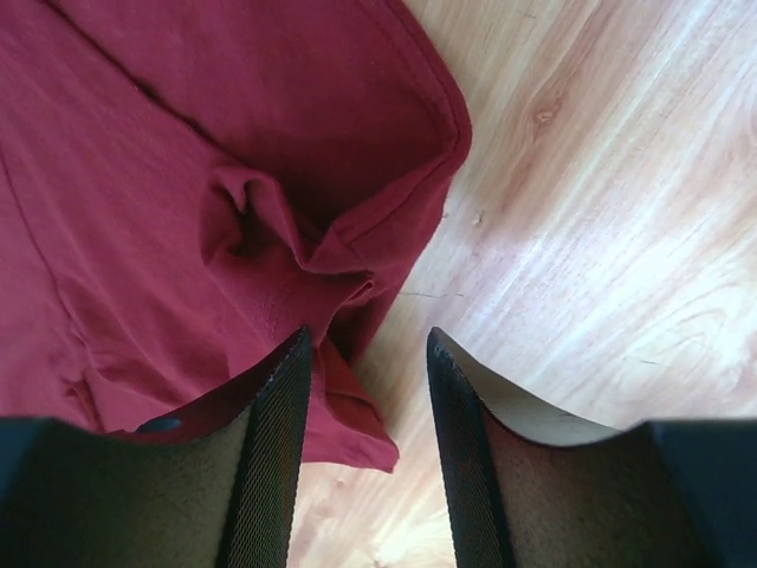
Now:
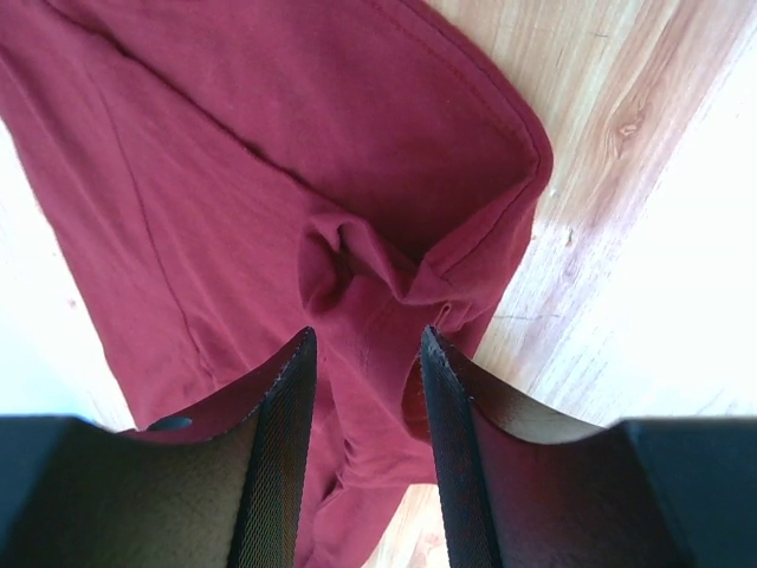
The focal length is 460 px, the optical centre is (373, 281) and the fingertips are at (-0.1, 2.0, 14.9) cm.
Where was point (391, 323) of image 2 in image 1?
[296, 295]
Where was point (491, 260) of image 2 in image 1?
[400, 234]
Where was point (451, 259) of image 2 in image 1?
[359, 229]
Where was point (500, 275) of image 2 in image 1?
[409, 250]
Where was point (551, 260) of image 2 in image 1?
[461, 240]
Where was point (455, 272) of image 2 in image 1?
[362, 243]
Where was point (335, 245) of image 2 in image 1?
[240, 203]
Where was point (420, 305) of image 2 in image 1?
[322, 274]
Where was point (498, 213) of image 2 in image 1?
[411, 187]
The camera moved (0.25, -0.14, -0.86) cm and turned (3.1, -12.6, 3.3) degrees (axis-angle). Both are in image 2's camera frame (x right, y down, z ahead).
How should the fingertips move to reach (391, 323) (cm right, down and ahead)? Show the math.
Match in image 1: (296, 295)
Lens distortion: small
Corrected for the turn = (296, 295) rotated by (-3.1, 12.6, -3.3) degrees = (399, 321)
Disparity in x = 399 - 391 = 8 px, too small to triangulate
Estimated depth ≈ 16.9 cm
Right of the camera = (x - centre x) * depth / focal length = (391 - 373) * 16.9 / 460 = 0.7 cm
Down from the camera = (y - centre y) * depth / focal length = (323 - 281) * 16.9 / 460 = 1.5 cm
From the fingertips = (right, down, depth) - fingertips = (0.7, 1.5, 16.9) - (-0.1, 2.0, 14.9) = (0.8, -0.5, 2.0) cm
Between the fingers? no
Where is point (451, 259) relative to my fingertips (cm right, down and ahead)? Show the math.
Match in image 1: (359, 229)
Lens distortion: small
Corrected for the turn = (359, 229) rotated by (-3.1, 12.6, -3.3) degrees = (459, 251)
Disparity in x = 459 - 451 = 8 px, too small to triangulate
Estimated depth ≈ 15.8 cm
Right of the camera = (x - centre x) * depth / focal length = (451 - 373) * 15.8 / 460 = 2.7 cm
Down from the camera = (y - centre y) * depth / focal length = (259 - 281) * 15.8 / 460 = -0.8 cm
From the fingertips = (right, down, depth) - fingertips = (2.7, -0.8, 15.8) - (-0.1, 2.0, 14.9) = (2.8, -2.8, 0.9) cm
Between the fingers? no
